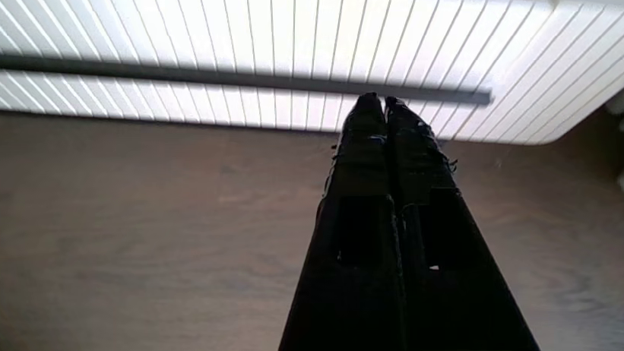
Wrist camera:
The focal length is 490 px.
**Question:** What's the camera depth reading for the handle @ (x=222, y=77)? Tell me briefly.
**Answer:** Close to 53.4cm.

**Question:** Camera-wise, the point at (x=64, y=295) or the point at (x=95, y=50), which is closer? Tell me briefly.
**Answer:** Closer: the point at (x=95, y=50)

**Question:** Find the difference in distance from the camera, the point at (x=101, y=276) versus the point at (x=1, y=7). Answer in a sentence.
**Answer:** I'd say 30.3cm.

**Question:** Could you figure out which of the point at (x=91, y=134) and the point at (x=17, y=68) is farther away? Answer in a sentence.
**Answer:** It's the point at (x=91, y=134).

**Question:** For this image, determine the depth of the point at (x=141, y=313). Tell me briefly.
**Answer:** 73.2cm, roughly.

